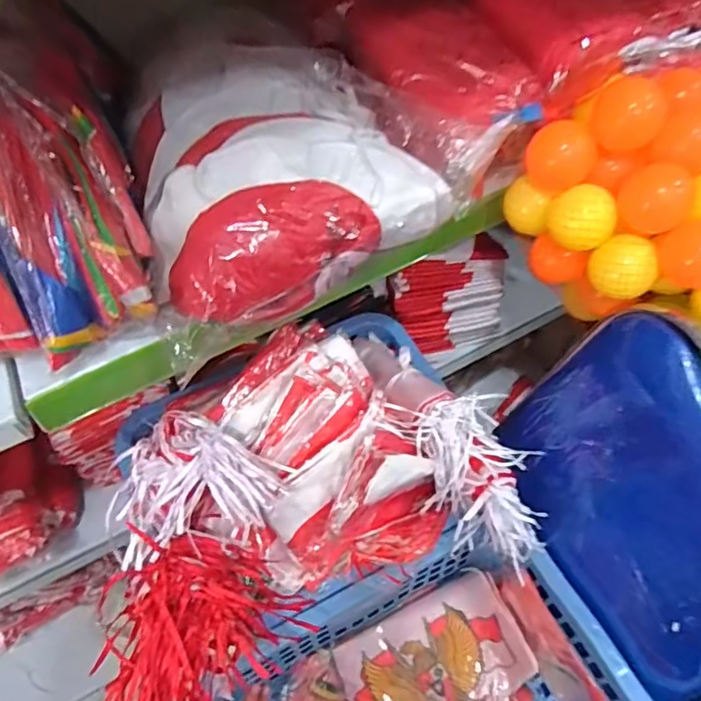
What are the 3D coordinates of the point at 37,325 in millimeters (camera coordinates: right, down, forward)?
(-266, -21, 455)

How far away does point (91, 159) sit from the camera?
1.413 feet

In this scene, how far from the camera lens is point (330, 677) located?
62.9 centimetres

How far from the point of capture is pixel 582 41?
0.53 metres

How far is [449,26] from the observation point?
56.6 centimetres

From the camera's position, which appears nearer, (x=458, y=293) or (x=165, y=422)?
(x=165, y=422)

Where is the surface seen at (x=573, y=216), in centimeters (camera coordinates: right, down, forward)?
(20.4, -12.3, 48.9)

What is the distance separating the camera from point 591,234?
1.607ft

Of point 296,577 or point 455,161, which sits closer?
point 455,161

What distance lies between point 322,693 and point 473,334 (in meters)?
0.55

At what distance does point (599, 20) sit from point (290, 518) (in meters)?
0.60

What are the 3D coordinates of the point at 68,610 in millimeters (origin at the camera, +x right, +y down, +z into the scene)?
(-533, 491, 1010)

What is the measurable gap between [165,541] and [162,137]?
375 mm

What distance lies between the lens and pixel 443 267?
756 millimetres

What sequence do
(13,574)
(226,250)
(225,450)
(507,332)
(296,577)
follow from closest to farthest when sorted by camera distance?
1. (226,250)
2. (225,450)
3. (296,577)
4. (13,574)
5. (507,332)

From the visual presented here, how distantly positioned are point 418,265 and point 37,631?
96.5 centimetres

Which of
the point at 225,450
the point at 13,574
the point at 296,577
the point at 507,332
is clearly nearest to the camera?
the point at 225,450

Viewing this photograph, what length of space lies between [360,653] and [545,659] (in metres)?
0.23

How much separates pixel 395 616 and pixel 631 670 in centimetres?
25.9

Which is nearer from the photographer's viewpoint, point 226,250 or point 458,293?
point 226,250

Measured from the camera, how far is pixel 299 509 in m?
0.58

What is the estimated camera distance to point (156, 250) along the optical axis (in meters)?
0.48

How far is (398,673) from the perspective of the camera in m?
0.63
